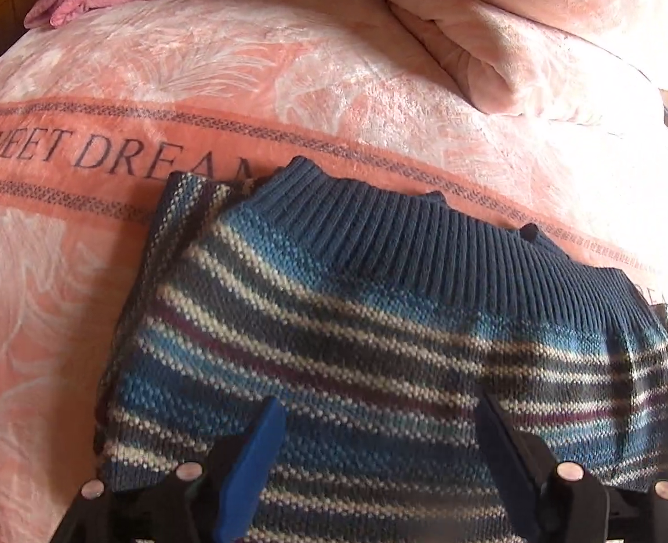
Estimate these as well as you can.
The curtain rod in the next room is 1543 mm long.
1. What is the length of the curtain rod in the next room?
1543 mm
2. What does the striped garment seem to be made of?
It seems to be made of knitted yarn.
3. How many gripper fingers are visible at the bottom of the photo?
There are two gripper fingers.
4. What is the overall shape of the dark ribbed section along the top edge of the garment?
It is a long, slightly curved band.
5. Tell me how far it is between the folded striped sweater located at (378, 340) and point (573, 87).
distance from the folded striped sweater located at (378, 340) to point (573, 87) is roughly 44.8 cm
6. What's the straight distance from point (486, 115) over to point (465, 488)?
Point (486, 115) and point (465, 488) sit about 43.1 cm from each other.
